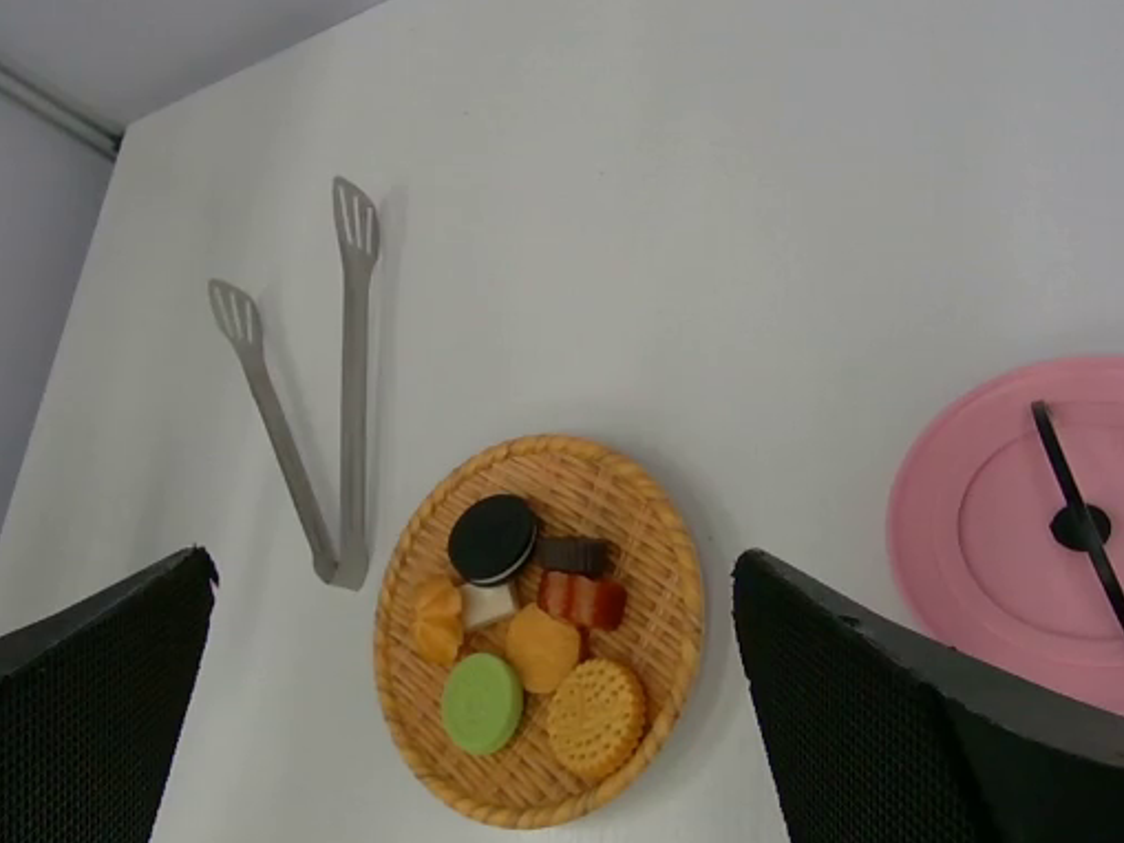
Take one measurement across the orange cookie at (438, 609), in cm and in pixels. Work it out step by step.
Actual span: about 4.0 cm
Endpoints: (438, 579), (438, 663)
Span in the image = 663 - 579 = 84 px
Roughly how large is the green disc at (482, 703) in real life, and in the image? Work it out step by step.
Actual span: about 4.4 cm
Endpoints: (482, 654), (482, 753)
Span in the image = 753 - 654 = 99 px
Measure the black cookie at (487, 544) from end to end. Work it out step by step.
Actual span: about 4.4 cm
Endpoints: (460, 572), (526, 506)
Span in the image = sqrt((526 - 460)^2 + (572 - 506)^2) = 93 px
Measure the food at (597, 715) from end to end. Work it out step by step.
Actual span: about 4.7 cm
Endpoints: (597, 660), (597, 777)
Span in the image = 777 - 660 = 117 px
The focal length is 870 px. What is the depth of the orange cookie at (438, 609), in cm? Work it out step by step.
Depth = focal length * actual span / span in the image = 870 * 4.0 / 84 = 41.4 cm
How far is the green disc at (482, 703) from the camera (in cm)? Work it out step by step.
Depth = focal length * actual span / span in the image = 870 * 4.4 / 99 = 38.7 cm
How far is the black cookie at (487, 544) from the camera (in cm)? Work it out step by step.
Depth = focal length * actual span / span in the image = 870 * 4.4 / 93 = 41.2 cm
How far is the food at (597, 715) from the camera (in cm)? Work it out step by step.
Depth = focal length * actual span / span in the image = 870 * 4.7 / 117 = 34.9 cm
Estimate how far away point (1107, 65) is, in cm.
34.1
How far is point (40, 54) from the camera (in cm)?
83.8
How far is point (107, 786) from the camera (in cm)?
10.9
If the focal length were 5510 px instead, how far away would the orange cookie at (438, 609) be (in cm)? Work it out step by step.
Depth = focal length * actual span / span in the image = 5510 * 4.0 / 84 = 262.4 cm
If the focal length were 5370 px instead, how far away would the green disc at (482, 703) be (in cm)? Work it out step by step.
Depth = focal length * actual span / span in the image = 5370 * 4.4 / 99 = 238.7 cm
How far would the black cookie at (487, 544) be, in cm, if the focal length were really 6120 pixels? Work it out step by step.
Depth = focal length * actual span / span in the image = 6120 * 4.4 / 93 = 289.5 cm
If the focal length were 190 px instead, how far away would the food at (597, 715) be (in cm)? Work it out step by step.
Depth = focal length * actual span / span in the image = 190 * 4.7 / 117 = 7.6 cm
